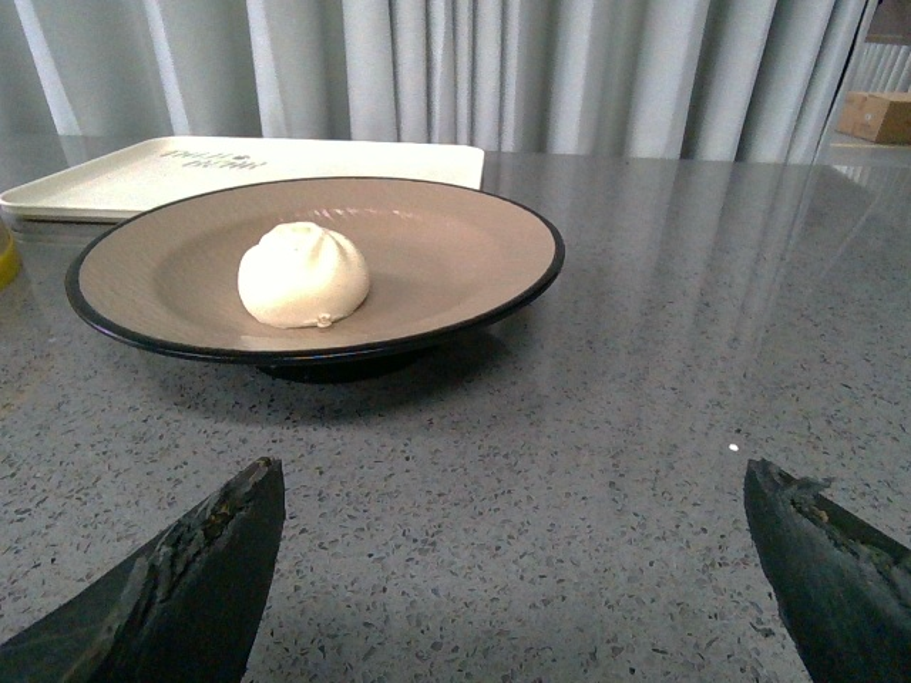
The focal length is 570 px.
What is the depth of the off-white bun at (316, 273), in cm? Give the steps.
Real size: about 5.6 cm
Opposite edges: (237, 277), (367, 272)
Apparent size = sqrt((367 - 237)^2 + (277 - 272)^2) = 130 px
Depth = focal length * real size / apparent size = 570 * 5.6 / 130 = 24.6 cm
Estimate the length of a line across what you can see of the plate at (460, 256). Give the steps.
Real size: about 20.6 cm
Opposite edges: (67, 285), (563, 258)
Apparent size = sqrt((563 - 67)^2 + (285 - 258)^2) = 497 px
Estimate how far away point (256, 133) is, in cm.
74.4
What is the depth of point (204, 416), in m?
0.234
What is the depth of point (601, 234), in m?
0.439
